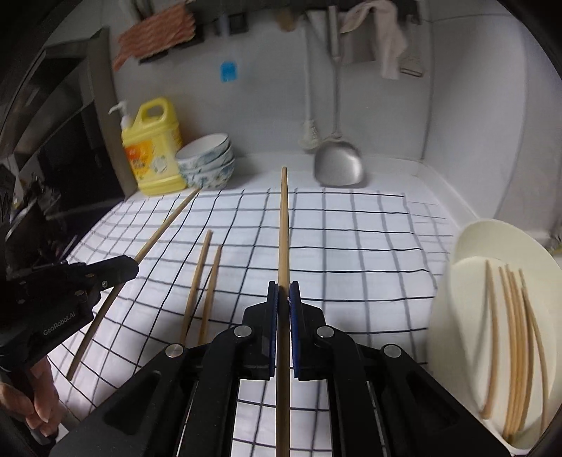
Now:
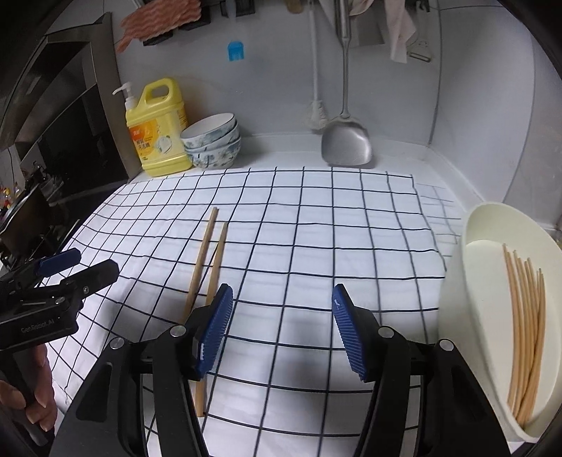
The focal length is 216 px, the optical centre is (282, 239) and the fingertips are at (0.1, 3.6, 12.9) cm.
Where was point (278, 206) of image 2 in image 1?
[270, 229]
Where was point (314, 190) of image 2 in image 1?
[306, 212]
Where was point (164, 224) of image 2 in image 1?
[160, 246]
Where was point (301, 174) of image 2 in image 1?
[294, 196]
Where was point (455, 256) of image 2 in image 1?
[445, 274]
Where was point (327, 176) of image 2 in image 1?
[319, 198]
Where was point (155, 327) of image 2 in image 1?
[152, 348]
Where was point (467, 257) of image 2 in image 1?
[457, 275]
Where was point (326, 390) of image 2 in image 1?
[316, 409]
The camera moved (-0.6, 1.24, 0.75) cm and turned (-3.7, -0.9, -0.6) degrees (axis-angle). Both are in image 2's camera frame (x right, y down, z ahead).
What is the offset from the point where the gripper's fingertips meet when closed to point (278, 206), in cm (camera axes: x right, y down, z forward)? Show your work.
Match in image 1: (270, 229)
Lens distortion: small
With the camera's turn undone = (270, 229) rotated by (3.7, 0.9, 0.6) degrees = (274, 215)
Parallax in y = 215 - 206 = 9 px, too small to triangulate
Estimated depth ≈ 30.8 cm
Right of the camera = (x - centre x) × depth / focal length = (278 - 282) × 30.8 / 216 = -0.6 cm
Down from the camera = (y - centre y) × depth / focal length = (206 - 239) × 30.8 / 216 = -4.7 cm
From the fingertips = (right, down, depth) - fingertips = (-0.6, -4.7, 30.8) - (0.1, 3.6, 12.9) = (-0.7, -8.3, 17.9) cm
Would closing now pinch that exact spot? no
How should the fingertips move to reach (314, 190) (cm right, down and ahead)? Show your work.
Match in image 1: (306, 212)
Lens distortion: small
With the camera's turn undone = (306, 212) rotated by (3.7, 0.9, 0.6) degrees = (310, 198)
Parallax in y = 198 - 190 = 8 px, too small to triangulate
Estimated depth ≈ 32.2 cm
Right of the camera ≈ 4.9 cm
Down from the camera ≈ -7.6 cm
From the fingertips = (right, down, depth) - fingertips = (4.9, -7.6, 32.2) - (0.1, 3.6, 12.9) = (4.8, -11.2, 19.3) cm
Would closing now pinch that exact spot? no
